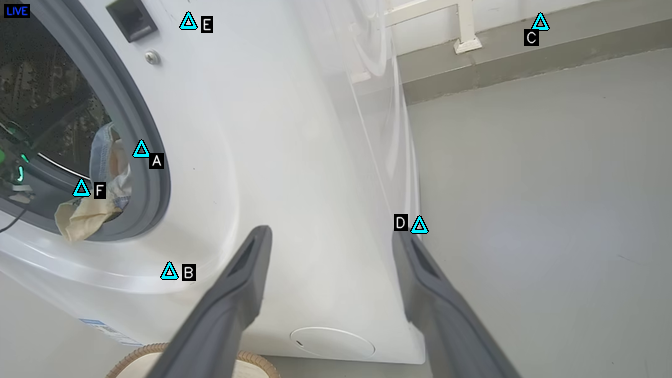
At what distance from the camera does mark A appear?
208 mm.
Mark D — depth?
491 mm.
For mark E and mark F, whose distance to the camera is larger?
Mark F.
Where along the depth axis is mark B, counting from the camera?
323 mm.
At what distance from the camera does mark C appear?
792 mm.
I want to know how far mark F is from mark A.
231 mm.
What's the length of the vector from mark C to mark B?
996 mm.
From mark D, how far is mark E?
434 mm.
